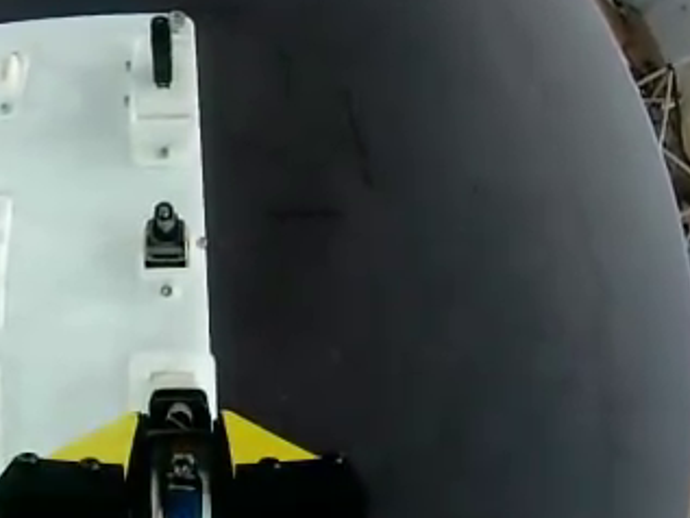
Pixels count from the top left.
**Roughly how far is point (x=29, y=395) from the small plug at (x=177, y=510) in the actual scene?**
4.1 inches

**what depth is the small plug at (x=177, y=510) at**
3.5 inches

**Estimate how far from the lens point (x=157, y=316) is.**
6.9 inches

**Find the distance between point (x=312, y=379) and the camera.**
7.9 inches

